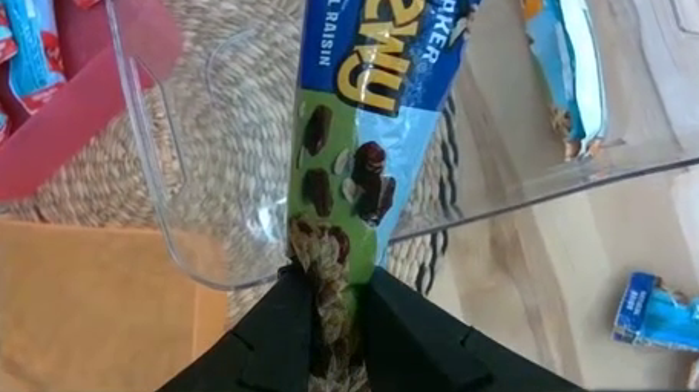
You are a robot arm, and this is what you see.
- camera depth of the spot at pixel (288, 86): 32.3 cm
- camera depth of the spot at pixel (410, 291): 9.3 cm
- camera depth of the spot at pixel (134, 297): 32.2 cm
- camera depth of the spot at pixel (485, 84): 31.9 cm
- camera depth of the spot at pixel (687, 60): 31.2 cm
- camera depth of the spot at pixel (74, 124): 29.7 cm
